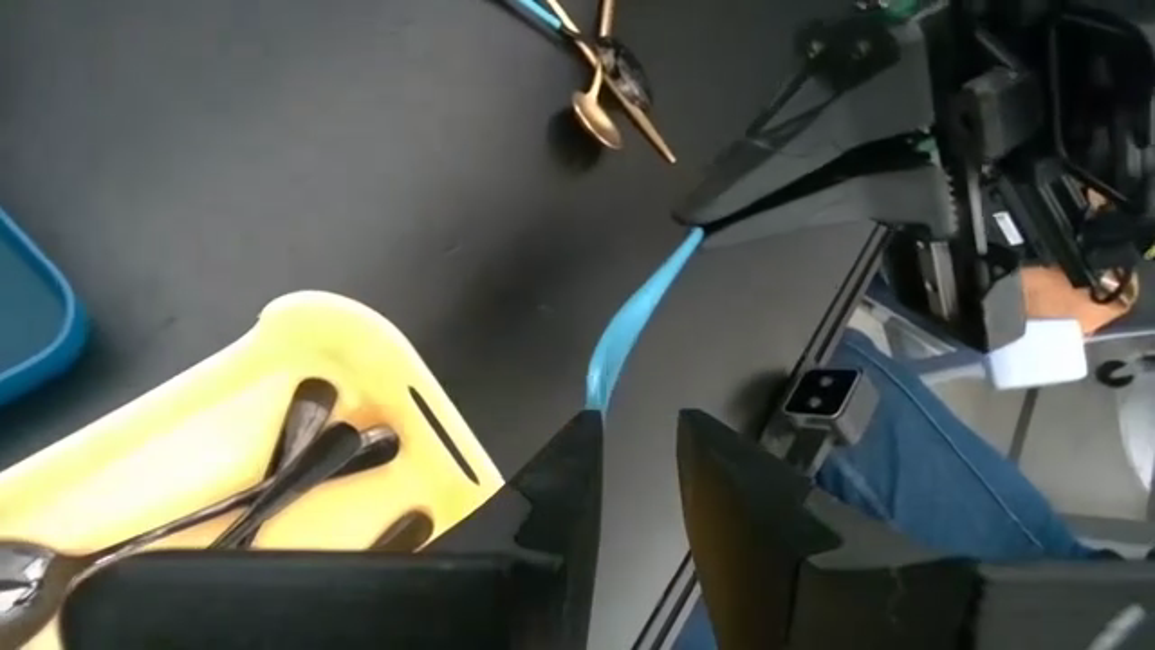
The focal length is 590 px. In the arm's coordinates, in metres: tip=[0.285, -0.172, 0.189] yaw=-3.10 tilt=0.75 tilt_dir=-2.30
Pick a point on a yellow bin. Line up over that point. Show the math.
Yellow bin: pixel (174, 452)
Going straight down, the gripper lands at: (396, 430)
Gap right in the image ≈ -0.078 m
Gap up in the image ≈ -0.008 m
Image right, in the arm's axes = (cos(yaw), sin(yaw)) = (cos(-3.10), sin(-3.10)) = (-0.999, -0.042)
Image up, in the arm's axes = (-sin(yaw), cos(yaw)) = (0.042, -0.999)
Move = gap right * image right + gap up * image up = -0.078 * (-0.999, -0.042) + (-0.008) * (0.042, -0.999) = (0.078, 0.011) m
Goal = tip + move = (0.285, -0.172) + (0.078, 0.011) = (0.363, -0.161) m
Length of the move = sqrt(0.078^2 + 0.011^2) = 0.079 m
Lined up already (within 0.02 m)? 0.079 >= 0.02, so no
